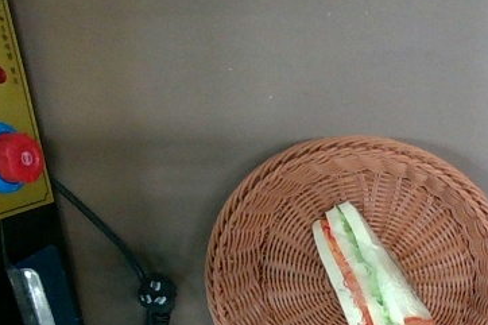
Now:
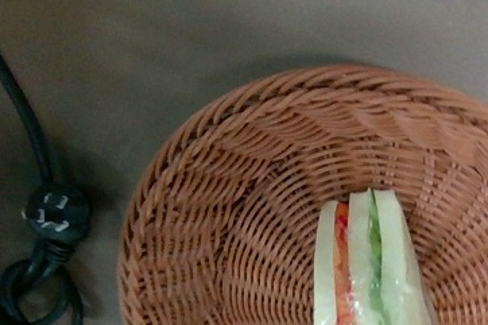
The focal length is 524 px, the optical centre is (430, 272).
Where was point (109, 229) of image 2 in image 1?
[187, 296]
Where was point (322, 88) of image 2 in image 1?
[291, 159]
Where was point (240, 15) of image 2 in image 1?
[229, 139]
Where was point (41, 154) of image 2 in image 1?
[135, 263]
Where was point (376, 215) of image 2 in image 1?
[344, 217]
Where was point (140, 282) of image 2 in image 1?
[224, 309]
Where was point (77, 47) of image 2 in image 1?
[140, 192]
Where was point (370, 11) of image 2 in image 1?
[299, 111]
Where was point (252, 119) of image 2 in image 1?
[259, 190]
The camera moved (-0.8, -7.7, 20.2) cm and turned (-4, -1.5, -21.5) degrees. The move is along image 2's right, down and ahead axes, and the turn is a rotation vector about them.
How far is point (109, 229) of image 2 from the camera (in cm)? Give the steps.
In image 1: (187, 296)
Lens distortion: small
Corrected for the turn = (187, 296) rotated by (4, 1.5, 21.5) degrees = (217, 173)
Parallax in x = 217 - 109 = 108 px
Pixels from centre = 217 - 430 = -213 px
Depth = (focal length × move right - pixels from centre × move ahead) / parallax = (524 × (-0.8) - (-213) × 20.2) / 108 = (-419.2 - (-4302.6)) / 108 = 3883.4 / 108 = 36.0 cm
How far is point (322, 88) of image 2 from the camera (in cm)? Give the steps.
In image 1: (291, 159)
Lens distortion: small
Corrected for the turn = (291, 159) rotated by (4, 1.5, 21.5) degrees = (361, 80)
Parallax in x = 361 - 322 = 39 px
Pixels from centre = 361 - 430 = -69 px
Depth = (focal length × move right - pixels from centre × move ahead) / parallax = (524 × (-0.8) - (-69) × 20.2) / 39 = (-419.2 - (-1393.8)) / 39 = 974.6 / 39 = 25.0 cm
